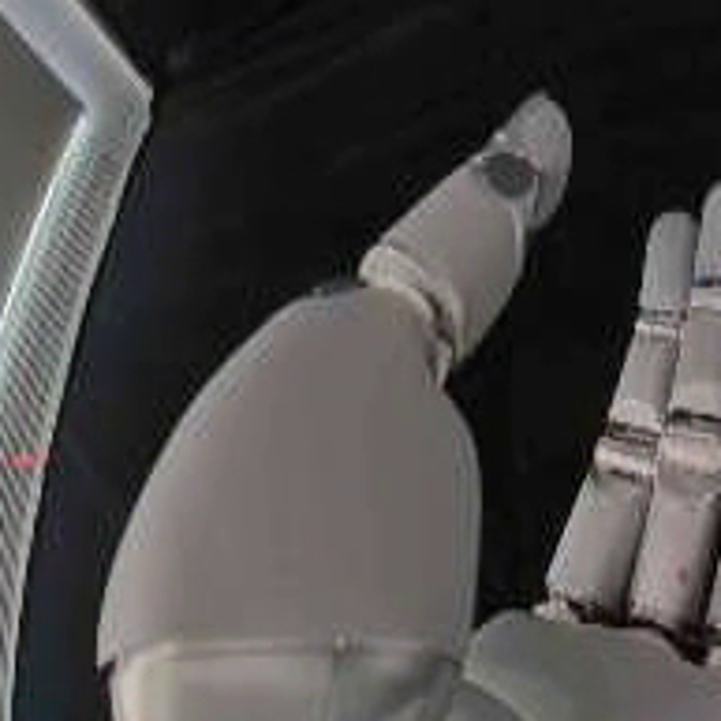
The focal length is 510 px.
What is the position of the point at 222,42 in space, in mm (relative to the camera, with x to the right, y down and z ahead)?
(-529, -867, 1670)

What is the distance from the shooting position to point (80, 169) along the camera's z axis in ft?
5.02

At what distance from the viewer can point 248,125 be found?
4.467 ft

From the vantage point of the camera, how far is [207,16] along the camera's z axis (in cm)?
159.1

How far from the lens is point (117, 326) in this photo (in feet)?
4.52

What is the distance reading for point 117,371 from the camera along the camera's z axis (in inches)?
51.26

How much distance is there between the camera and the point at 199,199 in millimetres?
1351

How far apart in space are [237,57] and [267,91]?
309mm

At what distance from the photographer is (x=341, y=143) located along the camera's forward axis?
1.11 metres

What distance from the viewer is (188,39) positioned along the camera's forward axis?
65.71 inches

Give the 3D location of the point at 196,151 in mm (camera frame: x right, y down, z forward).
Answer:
(-510, -483, 1474)

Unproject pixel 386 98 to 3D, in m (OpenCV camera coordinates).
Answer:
(0.042, -0.463, 1.080)

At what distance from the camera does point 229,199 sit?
49.88 inches
